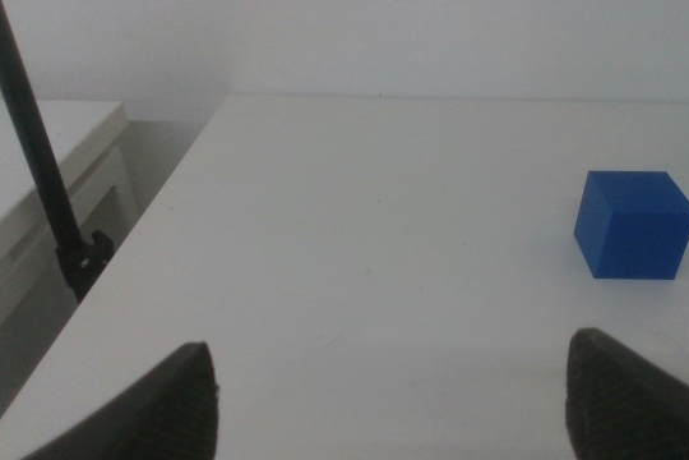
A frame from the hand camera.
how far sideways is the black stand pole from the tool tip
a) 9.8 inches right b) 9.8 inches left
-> b
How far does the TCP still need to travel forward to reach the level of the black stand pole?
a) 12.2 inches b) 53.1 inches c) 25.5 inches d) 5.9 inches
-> a
